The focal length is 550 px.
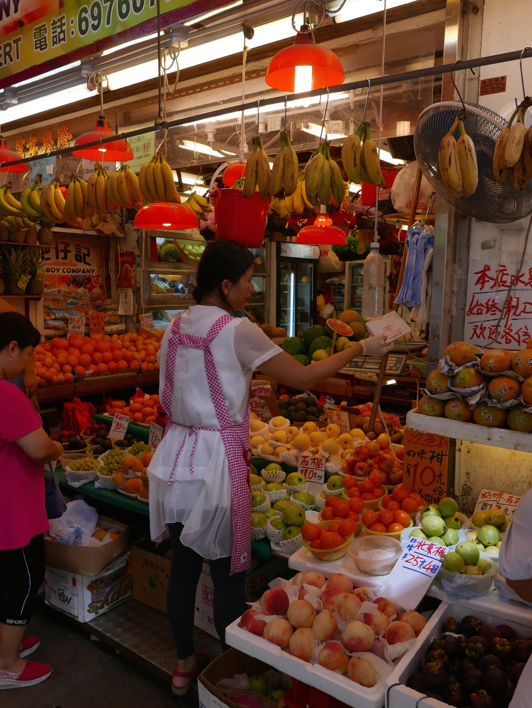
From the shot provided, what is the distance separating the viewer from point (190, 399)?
96.4 inches

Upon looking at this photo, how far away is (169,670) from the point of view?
111 inches

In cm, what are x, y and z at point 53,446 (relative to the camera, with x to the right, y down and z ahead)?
(-105, 46, 271)

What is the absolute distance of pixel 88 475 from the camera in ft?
12.0

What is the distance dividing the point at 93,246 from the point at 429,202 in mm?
5900

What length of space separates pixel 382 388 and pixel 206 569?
299 cm

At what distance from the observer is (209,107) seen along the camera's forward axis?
4.76 meters

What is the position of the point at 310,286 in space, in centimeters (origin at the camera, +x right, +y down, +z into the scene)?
(87, -130, 1077)

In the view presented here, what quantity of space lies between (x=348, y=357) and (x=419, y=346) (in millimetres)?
3853

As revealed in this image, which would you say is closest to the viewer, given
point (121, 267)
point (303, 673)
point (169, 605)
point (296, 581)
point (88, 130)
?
point (303, 673)

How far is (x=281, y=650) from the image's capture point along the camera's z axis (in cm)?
187

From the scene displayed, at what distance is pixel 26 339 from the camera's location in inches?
112

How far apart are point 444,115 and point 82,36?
3.16m

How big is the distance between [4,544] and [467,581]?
218 centimetres

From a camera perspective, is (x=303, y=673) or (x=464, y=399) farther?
(x=464, y=399)

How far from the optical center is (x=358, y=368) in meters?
5.52

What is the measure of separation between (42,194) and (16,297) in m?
2.56

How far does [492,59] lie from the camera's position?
80.3 inches

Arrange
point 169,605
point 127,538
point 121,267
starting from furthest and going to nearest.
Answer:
point 121,267
point 127,538
point 169,605

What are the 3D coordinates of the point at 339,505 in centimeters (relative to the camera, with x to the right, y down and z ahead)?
(35, 72, 261)

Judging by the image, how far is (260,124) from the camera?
4308mm

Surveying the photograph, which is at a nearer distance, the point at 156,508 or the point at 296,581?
the point at 296,581

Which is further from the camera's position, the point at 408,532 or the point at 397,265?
the point at 397,265
